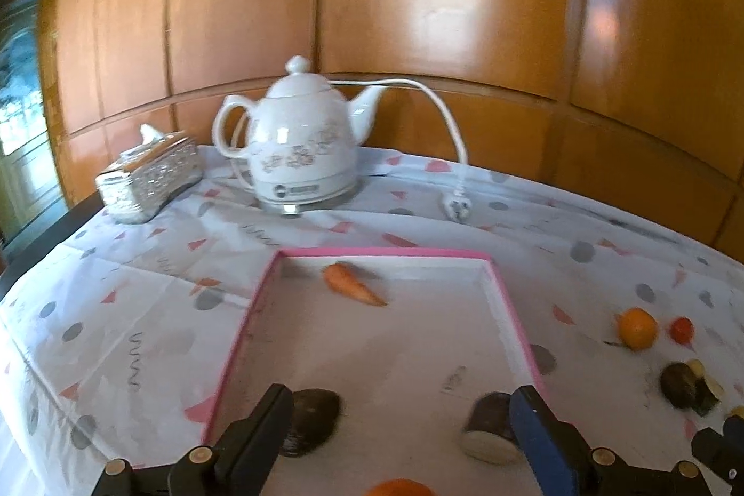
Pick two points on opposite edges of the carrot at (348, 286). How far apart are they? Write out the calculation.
Actual size ≈ 4.9 cm
Edge pixels: (327, 265), (368, 305)
Size in pixels = √((368 - 327)² + (305 - 265)²) = 57 px
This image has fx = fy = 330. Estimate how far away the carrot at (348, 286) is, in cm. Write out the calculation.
Distance from the camera = focal length · actual size / size in pixels = 330 · 4.9 / 57 = 28.4 cm
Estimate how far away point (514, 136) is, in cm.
43.1
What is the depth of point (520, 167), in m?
0.459
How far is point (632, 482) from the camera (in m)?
0.056
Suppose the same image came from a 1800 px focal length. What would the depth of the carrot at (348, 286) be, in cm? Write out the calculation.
Distance from the camera = focal length · actual size / size in pixels = 1800 · 4.9 / 57 = 154.7 cm
